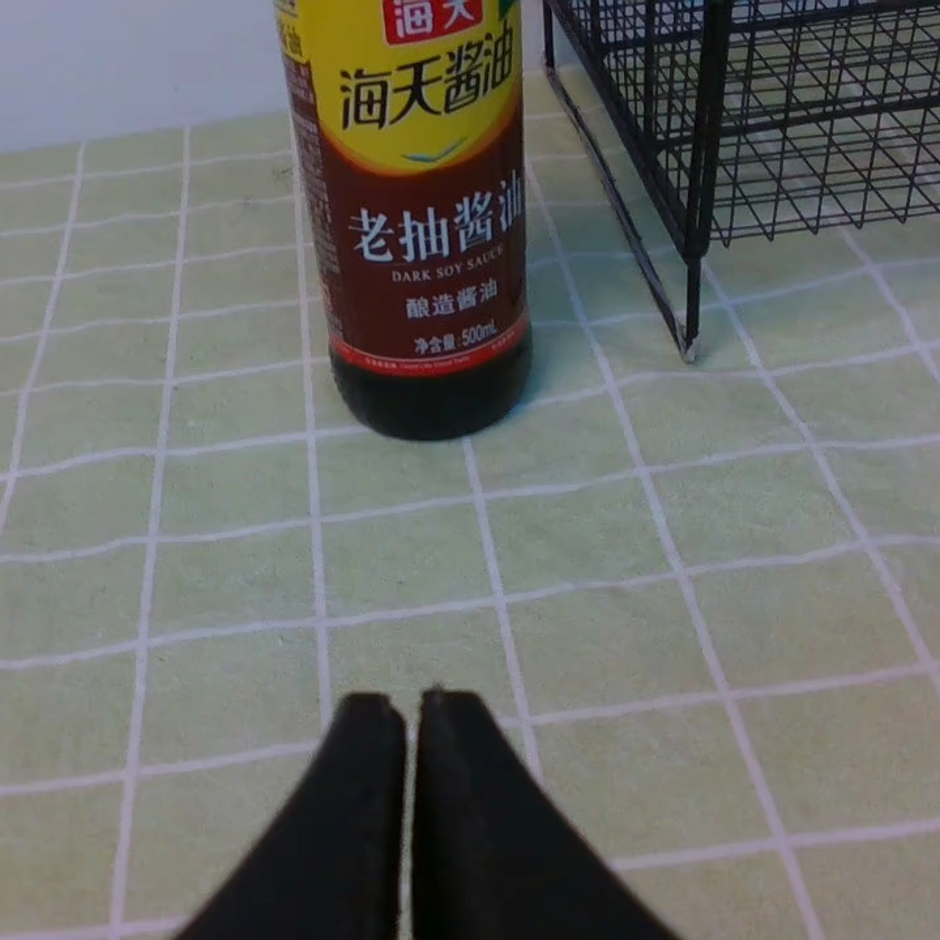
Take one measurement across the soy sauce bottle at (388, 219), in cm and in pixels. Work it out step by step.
Actual span ≈ 6.0 cm
Edges: (309, 222), (525, 215)
Span in pixels = √((525 − 309)² + (222 − 215)²) = 216 px
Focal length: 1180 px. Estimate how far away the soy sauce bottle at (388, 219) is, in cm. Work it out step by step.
Depth = focal length × actual span ÷ span in pixels = 1180 × 6.0 ÷ 216 = 32.8 cm
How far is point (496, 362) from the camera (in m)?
0.349
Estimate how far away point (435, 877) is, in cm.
9.2
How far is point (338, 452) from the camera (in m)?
0.363
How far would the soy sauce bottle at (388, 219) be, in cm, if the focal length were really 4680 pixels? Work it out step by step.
Depth = focal length × actual span ÷ span in pixels = 4680 × 6.0 ÷ 216 = 130.0 cm
